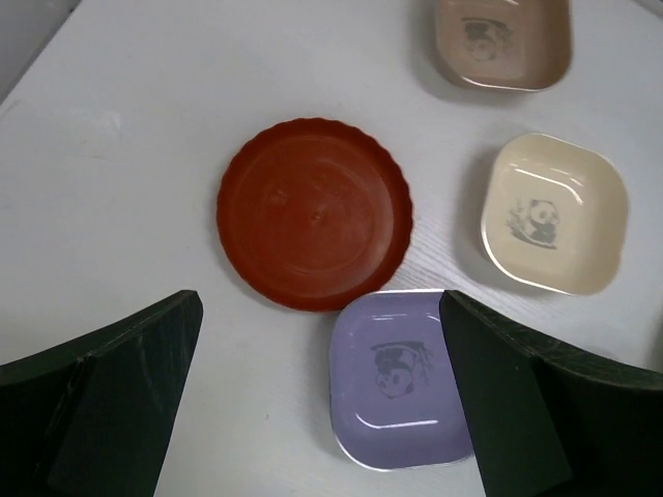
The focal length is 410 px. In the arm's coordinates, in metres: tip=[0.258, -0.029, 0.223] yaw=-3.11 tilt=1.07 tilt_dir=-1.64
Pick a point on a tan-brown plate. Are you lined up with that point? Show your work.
Tan-brown plate: pixel (495, 44)
Going straight down, the gripper lands at: (287, 313)
Gap right in the image: about 0.211 m
Gap up in the image: about 0.276 m
Image right, in the arm's axes = (cos(yaw), sin(yaw)) = (cos(-3.11), sin(-3.11)) = (-1.000, -0.032)
Image up, in the arm's axes = (-sin(yaw), cos(yaw)) = (0.032, -1.000)
Move = gap right * image right + gap up * image up = 0.211 * (-1.000, -0.032) + 0.276 * (0.032, -1.000) = (-0.202, -0.283) m
Target = tip + move = (0.258, -0.029) + (-0.202, -0.283) = (0.056, -0.312) m
Length of the move = sqrt((-0.202)^2 + (-0.283)^2) = 0.348 m
Lined up (within 0.02 m)? 0.348 >= 0.02, so no
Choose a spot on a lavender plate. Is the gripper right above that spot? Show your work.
Lavender plate: pixel (397, 408)
Going straight down, the gripper lands at: (287, 313)
Gap right in the image: about 0.097 m
Gap up in the image: about -0.084 m
Image right, in the arm's axes = (cos(yaw), sin(yaw)) = (cos(-3.11), sin(-3.11)) = (-1.000, -0.032)
Image up, in the arm's axes = (-sin(yaw), cos(yaw)) = (0.032, -1.000)
Move = gap right * image right + gap up * image up = 0.097 * (-1.000, -0.032) + (-0.084) * (0.032, -1.000) = (-0.100, 0.081) m
Target = tip + move = (0.258, -0.029) + (-0.100, 0.081) = (0.158, 0.052) m
Length of the move = sqrt((-0.100)^2 + 0.081^2) = 0.129 m
Lined up (within 0.02 m)? 0.129 >= 0.02, so no
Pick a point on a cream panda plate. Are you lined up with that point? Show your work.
Cream panda plate: pixel (555, 209)
Going straight down, the gripper lands at: (287, 313)
Gap right in the image: about 0.267 m
Gap up in the image: about 0.103 m
Image right, in the arm's axes = (cos(yaw), sin(yaw)) = (cos(-3.11), sin(-3.11)) = (-1.000, -0.032)
Image up, in the arm's axes = (-sin(yaw), cos(yaw)) = (0.032, -1.000)
Move = gap right * image right + gap up * image up = 0.267 * (-1.000, -0.032) + 0.103 * (0.032, -1.000) = (-0.264, -0.112) m
Target = tip + move = (0.258, -0.029) + (-0.264, -0.112) = (-0.006, -0.141) m
Length of the move = sqrt((-0.264)^2 + (-0.112)^2) = 0.287 m
Lined up (within 0.02 m)? 0.287 >= 0.02, so no
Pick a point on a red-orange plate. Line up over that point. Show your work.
Red-orange plate: pixel (314, 206)
Going straight down, the gripper lands at: (287, 313)
Gap right in the image: about 0.022 m
Gap up in the image: about 0.095 m
Image right, in the arm's axes = (cos(yaw), sin(yaw)) = (cos(-3.11), sin(-3.11)) = (-1.000, -0.032)
Image up, in the arm's axes = (-sin(yaw), cos(yaw)) = (0.032, -1.000)
Move = gap right * image right + gap up * image up = 0.022 * (-1.000, -0.032) + 0.095 * (0.032, -1.000) = (-0.019, -0.096) m
Target = tip + move = (0.258, -0.029) + (-0.019, -0.096) = (0.239, -0.125) m
Length of the move = sqrt((-0.019)^2 + (-0.096)^2) = 0.098 m
Lined up to begin with (within 0.02 m)? 0.098 >= 0.02, so no
